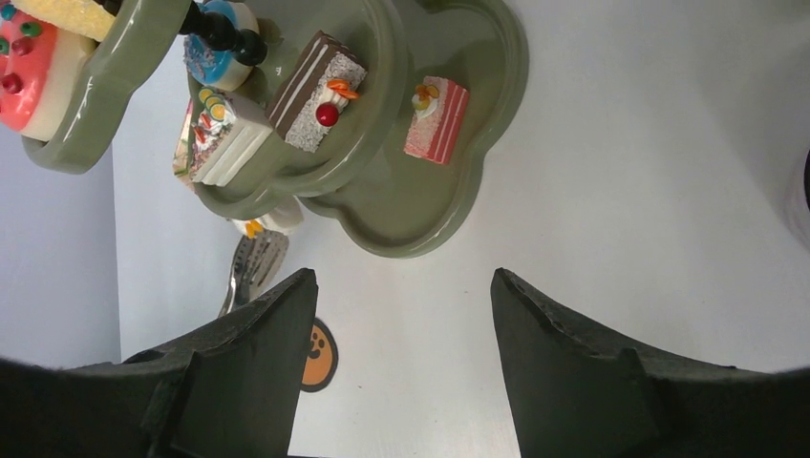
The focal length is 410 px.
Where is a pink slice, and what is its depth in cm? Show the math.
Location: (435, 119)
Endpoints: (423, 158), (446, 79)
Size in pixels = sqrt((446 - 423)^2 + (158 - 79)^2) = 82 px
Actual size: about 6.4 cm
Depth = focal length * actual size / size in pixels = 410 * 6.4 / 82 = 32.0 cm
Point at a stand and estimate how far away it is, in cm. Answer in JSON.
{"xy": [420, 239], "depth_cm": 35.9}
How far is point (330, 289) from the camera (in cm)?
43.9
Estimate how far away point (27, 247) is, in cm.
73.0
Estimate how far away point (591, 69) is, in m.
0.293
